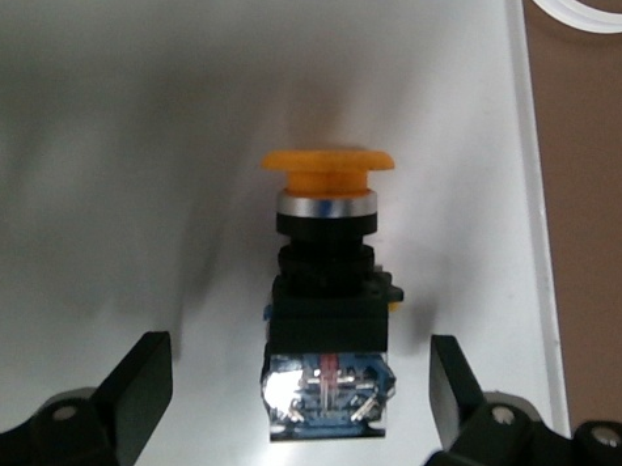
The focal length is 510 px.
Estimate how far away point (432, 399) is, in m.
0.146
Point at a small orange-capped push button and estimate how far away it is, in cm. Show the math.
Location: (318, 173)
Opposite edges: (328, 151), (328, 197)
Span in pixels = 197 - 151 = 46 px
True span ≈ 1.2 cm
Distance from the camera = focal length × true span / span in pixels = 510 × 1.2 / 46 = 13.3 cm
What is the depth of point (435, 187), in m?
0.165
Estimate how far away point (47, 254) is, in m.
0.154
